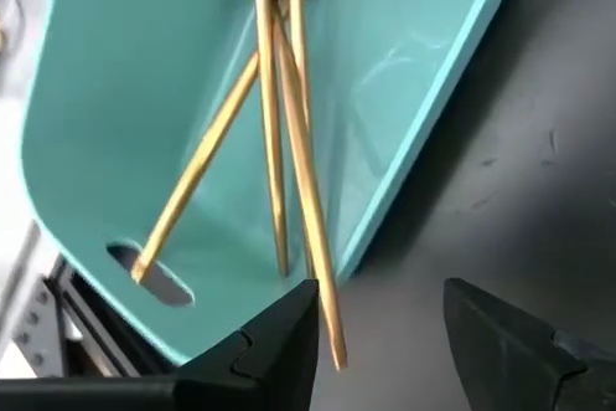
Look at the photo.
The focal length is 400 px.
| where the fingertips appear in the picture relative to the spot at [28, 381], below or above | above |
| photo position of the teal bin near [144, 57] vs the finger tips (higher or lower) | higher |
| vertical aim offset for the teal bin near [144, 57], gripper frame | 6.6 centimeters up |
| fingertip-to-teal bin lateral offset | 10.1 centimeters left |
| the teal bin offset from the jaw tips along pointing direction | 9.9 centimeters |
